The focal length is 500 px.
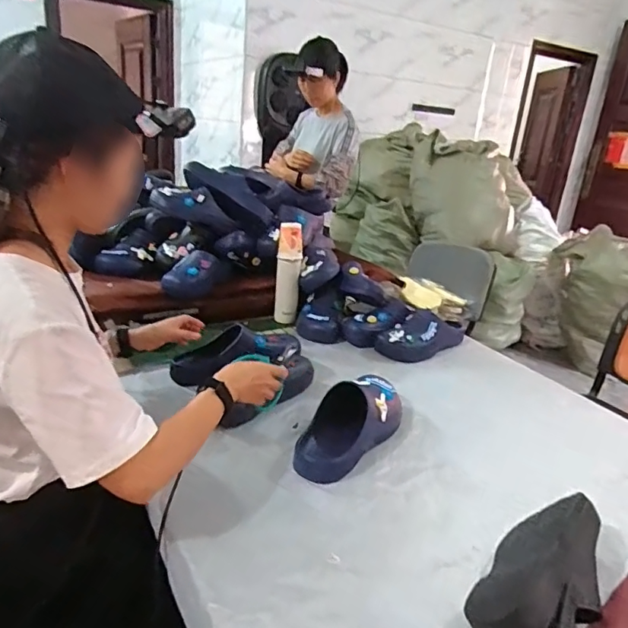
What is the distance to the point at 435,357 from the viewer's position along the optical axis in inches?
55.70

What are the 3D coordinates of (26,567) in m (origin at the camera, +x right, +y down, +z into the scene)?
(-0.451, 0.398, 0.788)

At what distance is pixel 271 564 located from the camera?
2.143 ft

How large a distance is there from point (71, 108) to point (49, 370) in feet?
1.20

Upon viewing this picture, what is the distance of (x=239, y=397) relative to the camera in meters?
0.82

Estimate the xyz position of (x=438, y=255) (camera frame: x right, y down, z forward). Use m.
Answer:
(0.632, -0.296, 2.556)

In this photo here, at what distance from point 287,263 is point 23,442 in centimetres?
87.9

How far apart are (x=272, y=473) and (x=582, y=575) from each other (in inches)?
18.29

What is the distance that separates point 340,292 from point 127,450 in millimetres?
929

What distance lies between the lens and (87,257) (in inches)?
52.75

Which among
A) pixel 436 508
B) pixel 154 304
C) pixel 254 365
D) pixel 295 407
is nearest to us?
pixel 436 508

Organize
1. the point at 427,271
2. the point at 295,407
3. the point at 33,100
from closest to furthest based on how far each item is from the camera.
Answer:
the point at 33,100
the point at 295,407
the point at 427,271

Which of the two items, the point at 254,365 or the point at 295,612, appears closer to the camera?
the point at 295,612

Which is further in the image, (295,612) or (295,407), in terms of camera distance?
(295,407)

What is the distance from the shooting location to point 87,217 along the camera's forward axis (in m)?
0.78

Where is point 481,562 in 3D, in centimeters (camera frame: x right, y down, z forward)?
(22.9, 34.0, 68.6)

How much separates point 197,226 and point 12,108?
2.788 ft

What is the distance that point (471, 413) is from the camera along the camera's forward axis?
1169 mm

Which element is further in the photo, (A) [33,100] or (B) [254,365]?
(B) [254,365]

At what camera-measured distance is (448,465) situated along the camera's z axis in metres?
0.90

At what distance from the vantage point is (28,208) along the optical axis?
27.44 inches

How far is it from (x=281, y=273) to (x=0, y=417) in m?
0.90

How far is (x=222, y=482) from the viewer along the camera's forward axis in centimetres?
78.1
